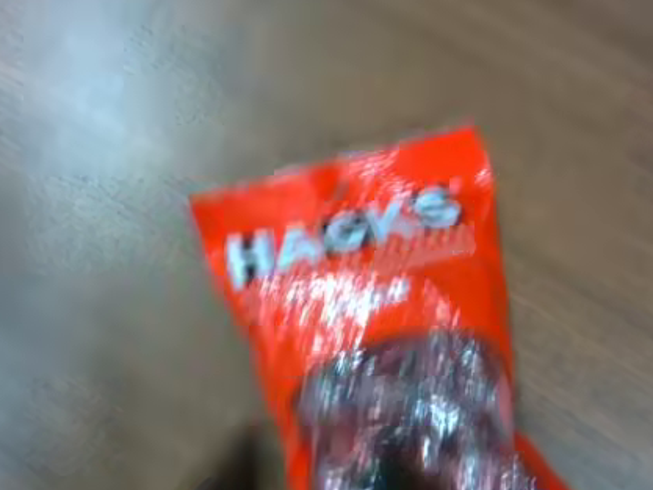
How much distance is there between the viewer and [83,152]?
0.678 feet

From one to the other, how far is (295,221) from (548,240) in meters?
0.11

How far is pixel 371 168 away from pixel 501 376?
0.280 ft

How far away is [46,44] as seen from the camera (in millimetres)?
211

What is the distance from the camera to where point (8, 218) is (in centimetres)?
20.3

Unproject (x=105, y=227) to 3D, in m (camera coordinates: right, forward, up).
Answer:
(-0.089, 0.204, 0.007)

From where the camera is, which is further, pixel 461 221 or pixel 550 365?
pixel 550 365

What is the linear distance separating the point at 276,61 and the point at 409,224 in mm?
92

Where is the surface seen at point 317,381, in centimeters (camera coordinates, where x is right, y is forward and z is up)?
(-0.3, 16.5, -4.4)

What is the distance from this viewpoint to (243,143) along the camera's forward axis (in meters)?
0.21

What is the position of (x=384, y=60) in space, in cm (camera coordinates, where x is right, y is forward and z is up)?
(2.4, 21.4, 7.7)

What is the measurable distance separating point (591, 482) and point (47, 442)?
8.44 inches

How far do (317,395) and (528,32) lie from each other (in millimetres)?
173

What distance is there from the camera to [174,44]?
213mm

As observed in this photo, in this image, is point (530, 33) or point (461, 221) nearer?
point (461, 221)

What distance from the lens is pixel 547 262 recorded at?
20.7 cm

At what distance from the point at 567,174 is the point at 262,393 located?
153mm

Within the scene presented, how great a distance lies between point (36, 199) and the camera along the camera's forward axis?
0.20 meters

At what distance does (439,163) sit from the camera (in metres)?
0.19

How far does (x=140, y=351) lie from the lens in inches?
7.84

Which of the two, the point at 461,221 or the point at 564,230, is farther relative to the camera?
the point at 564,230
